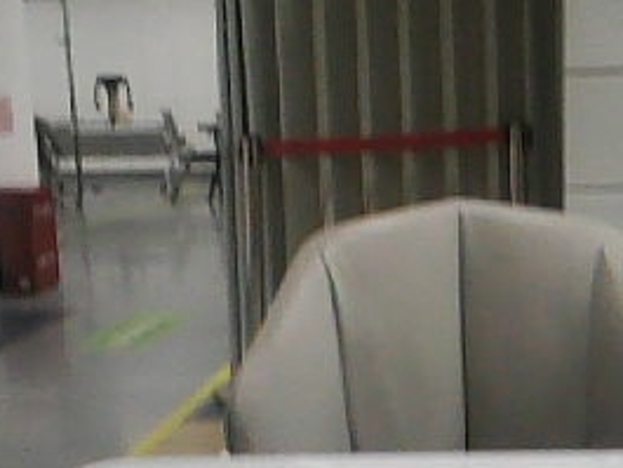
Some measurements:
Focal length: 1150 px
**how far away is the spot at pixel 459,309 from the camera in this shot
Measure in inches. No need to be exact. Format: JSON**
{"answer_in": 48}

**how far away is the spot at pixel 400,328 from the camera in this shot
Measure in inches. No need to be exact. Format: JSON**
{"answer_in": 47}

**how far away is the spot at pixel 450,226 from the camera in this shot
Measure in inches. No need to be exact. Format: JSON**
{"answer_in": 48}

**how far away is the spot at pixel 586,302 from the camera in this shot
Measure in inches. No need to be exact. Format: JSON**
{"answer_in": 45}

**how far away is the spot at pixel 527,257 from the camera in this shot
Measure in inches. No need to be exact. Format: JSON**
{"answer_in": 47}

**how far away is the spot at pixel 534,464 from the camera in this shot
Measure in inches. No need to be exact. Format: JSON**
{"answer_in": 34}

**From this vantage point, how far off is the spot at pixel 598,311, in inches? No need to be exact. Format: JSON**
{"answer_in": 45}

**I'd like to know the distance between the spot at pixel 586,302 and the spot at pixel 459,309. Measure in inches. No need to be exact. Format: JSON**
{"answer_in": 5}

